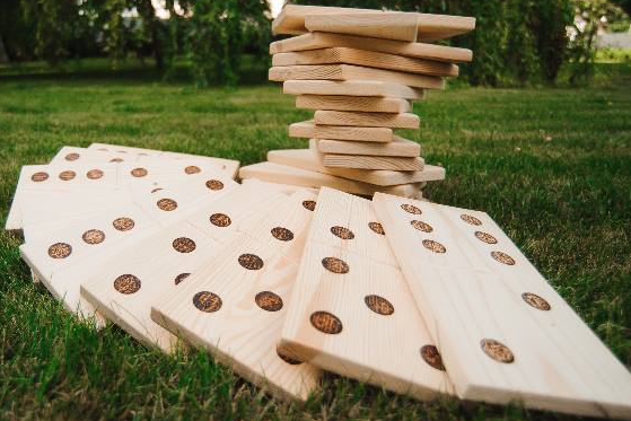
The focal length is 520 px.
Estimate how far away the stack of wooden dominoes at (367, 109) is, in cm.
73.0
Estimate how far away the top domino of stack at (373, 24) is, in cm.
68.2
